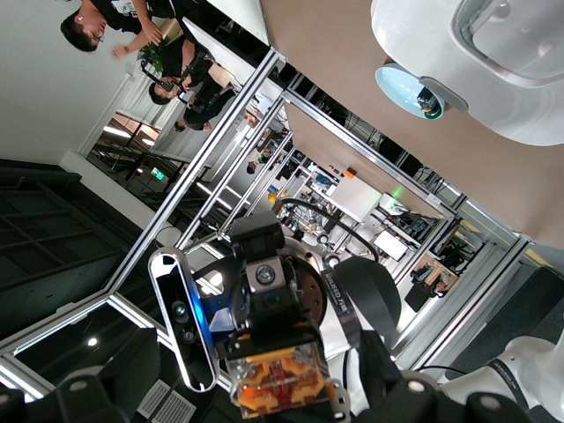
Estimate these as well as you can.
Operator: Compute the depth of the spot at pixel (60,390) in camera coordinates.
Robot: About 102 mm.
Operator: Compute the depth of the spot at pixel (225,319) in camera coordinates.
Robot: About 237 mm.
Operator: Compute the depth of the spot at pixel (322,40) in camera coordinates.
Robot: About 870 mm.
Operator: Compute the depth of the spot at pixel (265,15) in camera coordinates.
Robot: About 967 mm.
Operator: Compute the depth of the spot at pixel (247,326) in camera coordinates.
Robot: About 190 mm.
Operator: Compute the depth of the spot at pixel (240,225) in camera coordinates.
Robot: About 236 mm.
